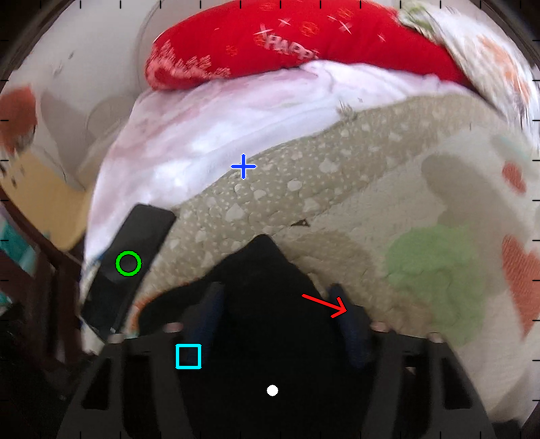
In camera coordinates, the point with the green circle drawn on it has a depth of 174 mm.
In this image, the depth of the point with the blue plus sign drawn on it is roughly 209 mm.
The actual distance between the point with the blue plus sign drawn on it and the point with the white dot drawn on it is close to 198 mm.
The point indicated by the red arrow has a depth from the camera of 92 mm.
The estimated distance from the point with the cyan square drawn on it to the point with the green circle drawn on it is 163 mm.
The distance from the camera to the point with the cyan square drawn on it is 63 mm.
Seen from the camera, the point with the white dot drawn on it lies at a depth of 79 mm.
